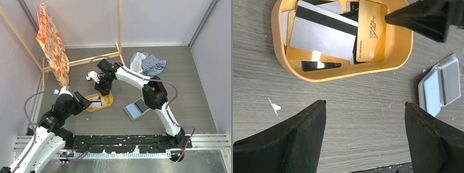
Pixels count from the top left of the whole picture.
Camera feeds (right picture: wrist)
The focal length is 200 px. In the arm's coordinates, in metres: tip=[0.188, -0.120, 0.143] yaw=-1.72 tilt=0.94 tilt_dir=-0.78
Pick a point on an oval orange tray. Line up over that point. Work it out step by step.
Oval orange tray: pixel (404, 46)
Where the gripper would land: (297, 81)
Error right in the picture ~ 0.152 m
Error up in the picture ~ 0.042 m
Picture right, in the arm's axes = (cos(yaw), sin(yaw)) = (cos(-1.72), sin(-1.72)) = (-0.149, -0.989)
Picture up, in the arm's axes = (-sin(yaw), cos(yaw)) = (0.989, -0.149)
Move = error right * picture right + error up * picture up = 0.152 * (-0.149, -0.989) + 0.042 * (0.989, -0.149) = (0.019, -0.157) m
Goal = tip + move = (0.188, -0.120) + (0.019, -0.157) = (0.207, -0.277) m
Length of the move = sqrt(0.019**2 + (-0.157)**2) = 0.158 m
Lined up before moving (within 0.02 m)? 0.158 >= 0.02, so no
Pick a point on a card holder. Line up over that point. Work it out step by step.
Card holder: pixel (441, 86)
Where the gripper would land: (297, 81)
Error right in the picture ~ 0.293 m
Error up in the picture ~ -0.041 m
Picture right, in the arm's axes = (cos(yaw), sin(yaw)) = (cos(-1.72), sin(-1.72)) = (-0.149, -0.989)
Picture up, in the arm's axes = (-sin(yaw), cos(yaw)) = (0.989, -0.149)
Move = error right * picture right + error up * picture up = 0.293 * (-0.149, -0.989) + (-0.041) * (0.989, -0.149) = (-0.084, -0.284) m
Goal = tip + move = (0.188, -0.120) + (-0.084, -0.284) = (0.104, -0.404) m
Length of the move = sqrt((-0.084)**2 + (-0.284)**2) = 0.296 m
Lined up before moving (within 0.02 m)? 0.296 >= 0.02, so no
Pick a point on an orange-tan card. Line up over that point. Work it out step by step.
Orange-tan card: pixel (371, 31)
Where the gripper would land: (297, 81)
Error right in the picture ~ 0.106 m
Error up in the picture ~ 0.063 m
Picture right, in the arm's axes = (cos(yaw), sin(yaw)) = (cos(-1.72), sin(-1.72)) = (-0.149, -0.989)
Picture up, in the arm's axes = (-sin(yaw), cos(yaw)) = (0.989, -0.149)
Move = error right * picture right + error up * picture up = 0.106 * (-0.149, -0.989) + 0.063 * (0.989, -0.149) = (0.047, -0.114) m
Goal = tip + move = (0.188, -0.120) + (0.047, -0.114) = (0.235, -0.234) m
Length of the move = sqrt(0.047**2 + (-0.114)**2) = 0.123 m
Lined up before moving (within 0.02 m)? 0.123 >= 0.02, so no
